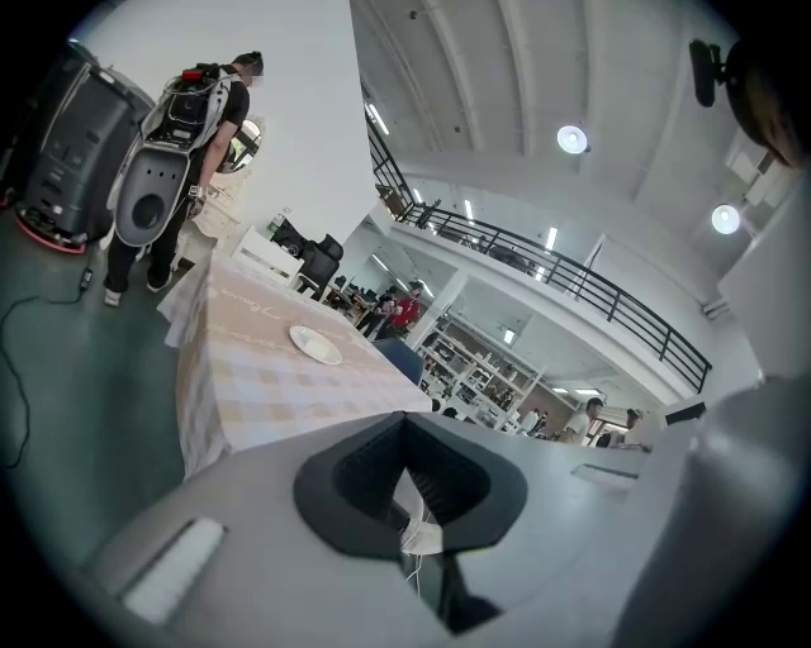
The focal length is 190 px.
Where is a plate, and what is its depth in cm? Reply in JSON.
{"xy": [314, 344], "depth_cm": 45.7}
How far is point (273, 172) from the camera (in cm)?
133.5
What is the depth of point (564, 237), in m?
3.341
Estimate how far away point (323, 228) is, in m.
2.078
